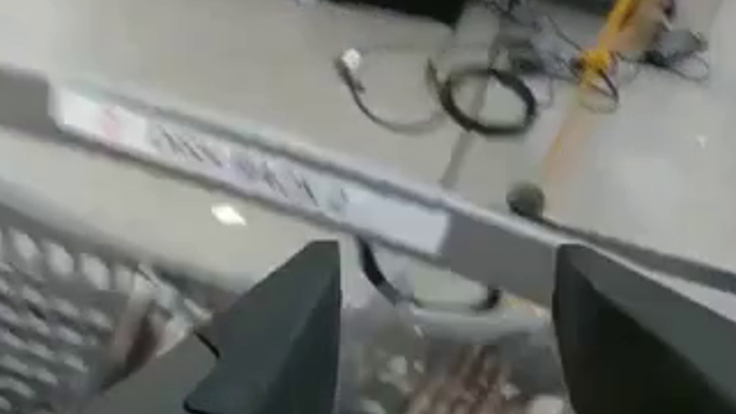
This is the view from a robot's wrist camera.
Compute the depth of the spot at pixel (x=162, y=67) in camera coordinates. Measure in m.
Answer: about 1.91 m
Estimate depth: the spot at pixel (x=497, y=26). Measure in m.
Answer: about 2.38 m
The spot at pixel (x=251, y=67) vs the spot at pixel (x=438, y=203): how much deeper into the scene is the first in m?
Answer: about 1.81 m
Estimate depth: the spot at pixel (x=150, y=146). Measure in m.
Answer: about 0.17 m
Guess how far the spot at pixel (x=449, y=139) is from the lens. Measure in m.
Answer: about 1.90 m
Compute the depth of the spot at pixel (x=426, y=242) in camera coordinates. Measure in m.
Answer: about 0.17 m
